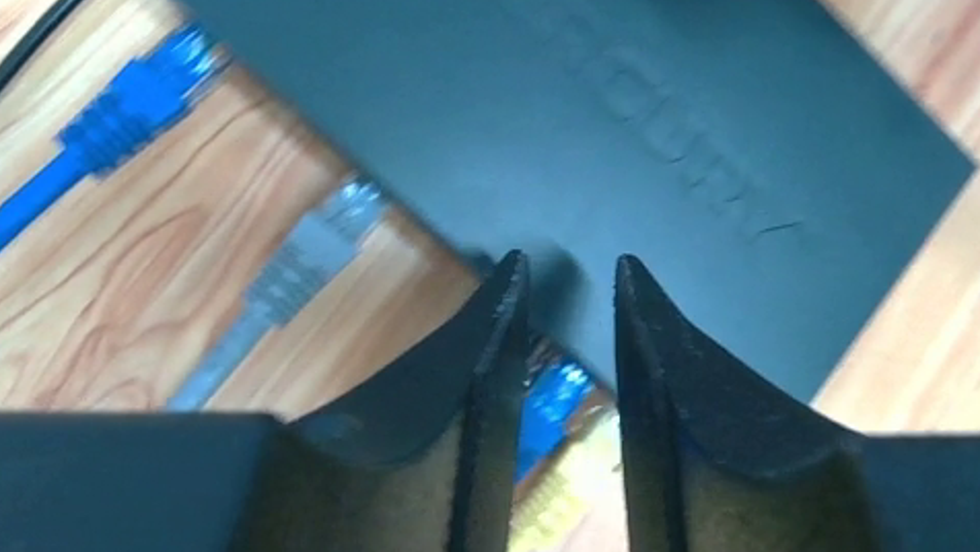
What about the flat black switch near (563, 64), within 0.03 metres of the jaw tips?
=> no
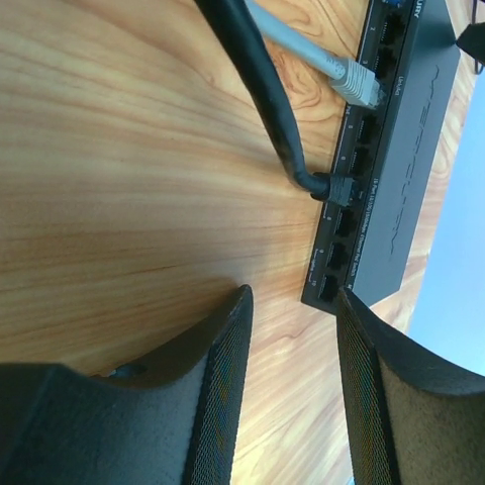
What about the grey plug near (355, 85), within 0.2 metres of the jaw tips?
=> yes
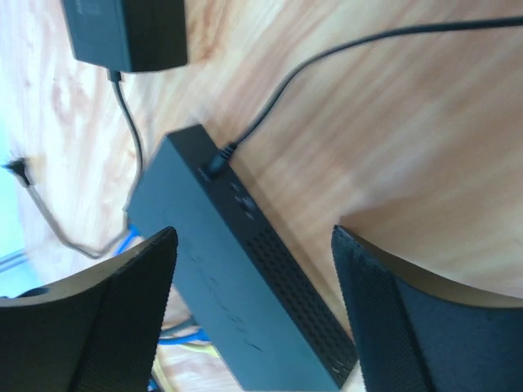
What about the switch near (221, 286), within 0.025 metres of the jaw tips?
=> no
